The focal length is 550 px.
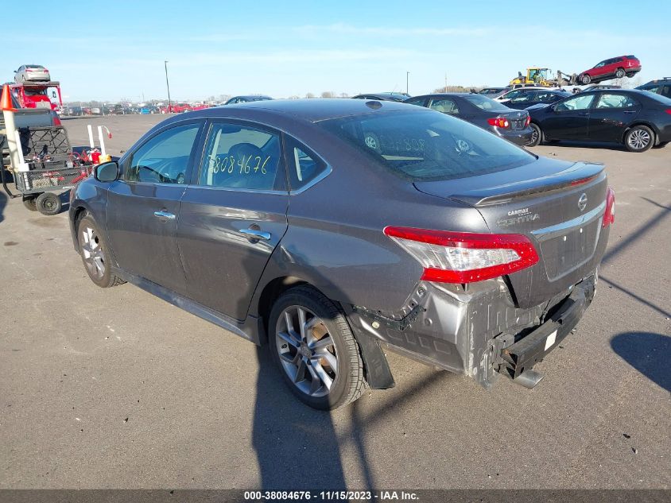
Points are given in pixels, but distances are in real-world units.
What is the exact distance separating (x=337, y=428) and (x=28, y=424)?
183 cm

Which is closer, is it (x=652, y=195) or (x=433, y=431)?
(x=433, y=431)

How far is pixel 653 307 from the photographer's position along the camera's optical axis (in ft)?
15.1

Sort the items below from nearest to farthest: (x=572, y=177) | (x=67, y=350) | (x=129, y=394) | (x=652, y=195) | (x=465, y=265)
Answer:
(x=465, y=265) < (x=572, y=177) < (x=129, y=394) < (x=67, y=350) < (x=652, y=195)

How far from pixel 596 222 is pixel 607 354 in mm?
1149

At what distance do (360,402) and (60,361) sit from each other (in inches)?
88.8

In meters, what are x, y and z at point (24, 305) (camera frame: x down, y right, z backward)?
(0.50, -2.88, -5.10)

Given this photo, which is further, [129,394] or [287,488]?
[129,394]

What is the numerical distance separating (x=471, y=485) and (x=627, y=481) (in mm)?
748

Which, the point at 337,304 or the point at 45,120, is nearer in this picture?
the point at 337,304

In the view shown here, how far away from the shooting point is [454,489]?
264 cm

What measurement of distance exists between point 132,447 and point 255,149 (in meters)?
1.90

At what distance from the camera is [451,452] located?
2901mm

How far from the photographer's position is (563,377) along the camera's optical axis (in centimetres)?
356

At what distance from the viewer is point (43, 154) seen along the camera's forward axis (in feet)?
31.2

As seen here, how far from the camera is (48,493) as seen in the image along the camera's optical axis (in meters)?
2.69

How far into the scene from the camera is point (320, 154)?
3146 mm

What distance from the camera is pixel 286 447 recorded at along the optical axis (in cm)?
298

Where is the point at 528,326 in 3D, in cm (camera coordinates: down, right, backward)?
(41, 105, -299)

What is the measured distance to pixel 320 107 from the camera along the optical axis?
3.69 metres

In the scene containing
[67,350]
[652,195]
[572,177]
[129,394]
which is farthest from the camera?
[652,195]

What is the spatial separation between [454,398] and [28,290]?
4360 millimetres

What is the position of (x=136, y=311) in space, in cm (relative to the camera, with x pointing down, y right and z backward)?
(54, -177, -490)
